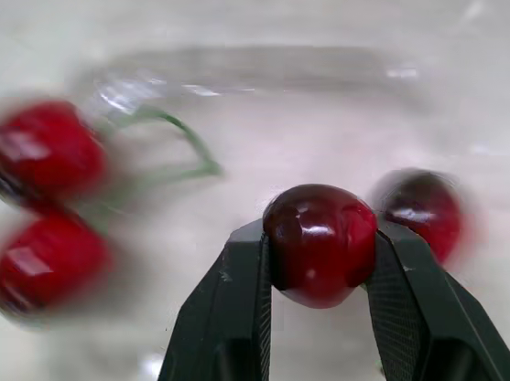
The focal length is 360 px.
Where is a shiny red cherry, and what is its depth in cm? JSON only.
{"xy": [319, 227], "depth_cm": 8.2}
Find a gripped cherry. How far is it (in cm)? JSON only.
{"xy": [47, 155], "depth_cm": 9.5}
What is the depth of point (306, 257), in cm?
8.3
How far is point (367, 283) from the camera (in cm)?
9.4
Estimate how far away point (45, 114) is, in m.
0.10
